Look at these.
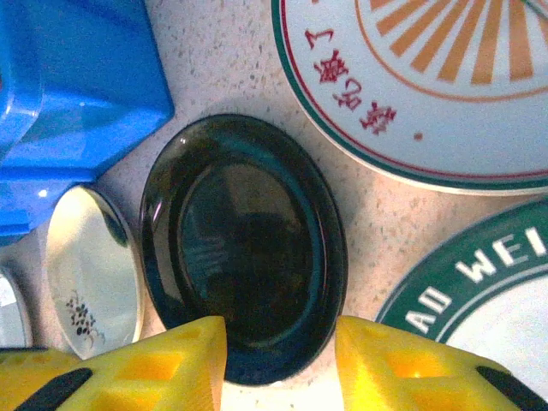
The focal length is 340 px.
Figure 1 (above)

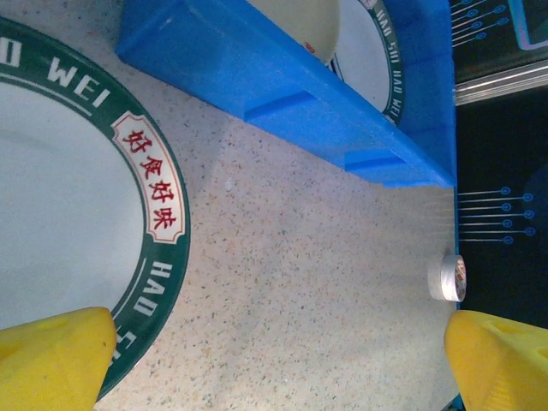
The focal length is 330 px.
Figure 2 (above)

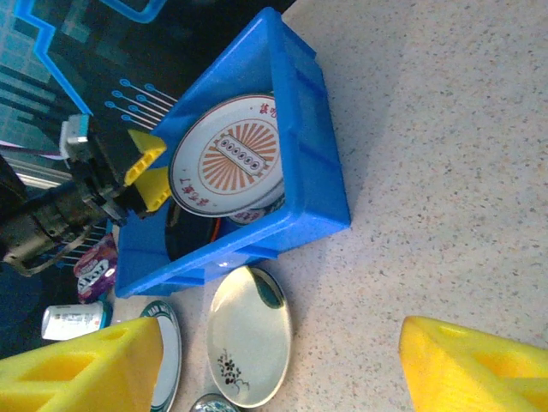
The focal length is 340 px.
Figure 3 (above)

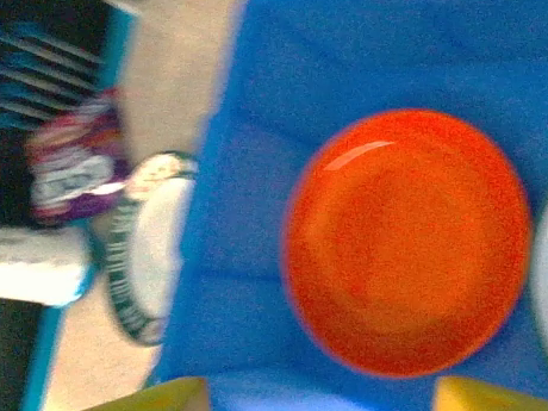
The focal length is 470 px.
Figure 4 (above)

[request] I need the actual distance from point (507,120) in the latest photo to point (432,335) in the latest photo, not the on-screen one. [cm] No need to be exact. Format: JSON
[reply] {"answer_cm": 12}
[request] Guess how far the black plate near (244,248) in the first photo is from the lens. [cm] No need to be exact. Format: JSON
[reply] {"answer_cm": 19}
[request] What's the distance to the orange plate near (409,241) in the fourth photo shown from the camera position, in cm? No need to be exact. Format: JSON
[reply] {"answer_cm": 26}
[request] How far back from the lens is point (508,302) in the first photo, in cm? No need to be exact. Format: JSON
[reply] {"answer_cm": 12}
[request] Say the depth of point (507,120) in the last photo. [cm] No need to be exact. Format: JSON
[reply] {"answer_cm": 24}
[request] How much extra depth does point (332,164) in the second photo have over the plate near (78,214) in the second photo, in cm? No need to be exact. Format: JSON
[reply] {"answer_cm": 20}
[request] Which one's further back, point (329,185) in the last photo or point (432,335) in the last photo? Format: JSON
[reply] {"answer": "point (329,185) in the last photo"}
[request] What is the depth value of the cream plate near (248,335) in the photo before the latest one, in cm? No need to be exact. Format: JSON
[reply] {"answer_cm": 40}
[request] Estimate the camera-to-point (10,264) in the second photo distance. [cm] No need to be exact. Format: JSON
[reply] {"answer_cm": 15}
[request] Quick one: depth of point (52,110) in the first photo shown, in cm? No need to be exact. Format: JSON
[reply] {"answer_cm": 16}
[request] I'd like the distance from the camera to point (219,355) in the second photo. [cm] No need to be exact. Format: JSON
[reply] {"answer_cm": 23}
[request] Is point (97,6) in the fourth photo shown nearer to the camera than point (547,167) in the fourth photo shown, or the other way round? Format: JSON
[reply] {"answer": "point (547,167) in the fourth photo shown"}
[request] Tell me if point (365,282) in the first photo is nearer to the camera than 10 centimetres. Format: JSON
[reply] {"answer": false}
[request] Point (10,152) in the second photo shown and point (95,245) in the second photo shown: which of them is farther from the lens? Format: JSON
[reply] {"answer": "point (95,245) in the second photo shown"}
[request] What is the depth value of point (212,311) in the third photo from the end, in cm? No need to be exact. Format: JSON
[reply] {"answer_cm": 23}
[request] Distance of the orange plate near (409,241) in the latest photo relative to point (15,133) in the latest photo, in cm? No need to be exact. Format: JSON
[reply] {"answer_cm": 52}
